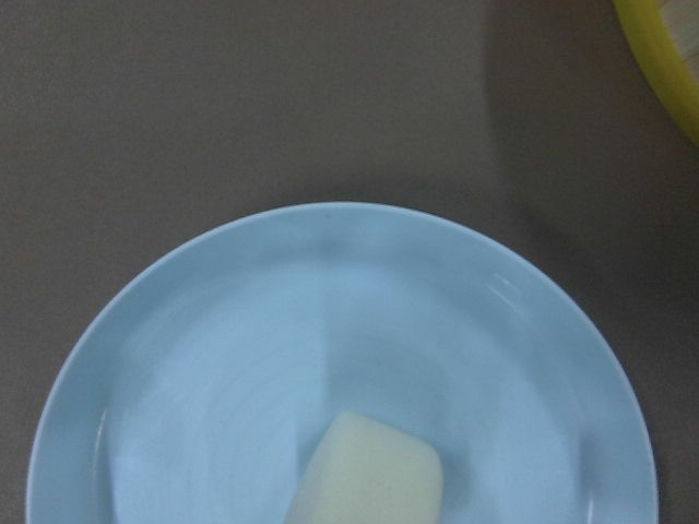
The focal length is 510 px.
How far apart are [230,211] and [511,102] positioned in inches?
3.90

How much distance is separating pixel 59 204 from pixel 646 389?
20.3cm

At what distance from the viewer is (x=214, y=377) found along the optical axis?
16.4 cm

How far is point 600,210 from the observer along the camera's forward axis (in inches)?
6.59

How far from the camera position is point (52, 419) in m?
0.15

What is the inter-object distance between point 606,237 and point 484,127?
0.178 ft

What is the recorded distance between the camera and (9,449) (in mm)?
168

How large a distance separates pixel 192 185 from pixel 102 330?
0.05 meters

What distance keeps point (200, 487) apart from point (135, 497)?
0.02m

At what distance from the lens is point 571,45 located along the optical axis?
0.17 metres

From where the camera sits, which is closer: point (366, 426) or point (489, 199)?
point (366, 426)

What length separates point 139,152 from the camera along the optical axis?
6.57 inches

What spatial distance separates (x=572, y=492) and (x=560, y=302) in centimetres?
6.4

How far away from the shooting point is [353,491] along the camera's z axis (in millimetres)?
132

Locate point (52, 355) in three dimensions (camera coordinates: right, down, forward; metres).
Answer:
(-0.098, 0.030, 0.168)

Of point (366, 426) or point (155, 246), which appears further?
point (155, 246)

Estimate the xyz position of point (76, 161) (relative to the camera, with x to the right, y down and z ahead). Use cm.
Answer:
(-9.0, -3.4, 16.7)

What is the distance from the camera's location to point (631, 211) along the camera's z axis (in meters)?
0.17

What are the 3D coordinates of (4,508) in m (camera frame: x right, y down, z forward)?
(-0.115, 0.081, 0.168)

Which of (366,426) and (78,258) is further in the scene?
(78,258)

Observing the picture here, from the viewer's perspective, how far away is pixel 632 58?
16.7 cm
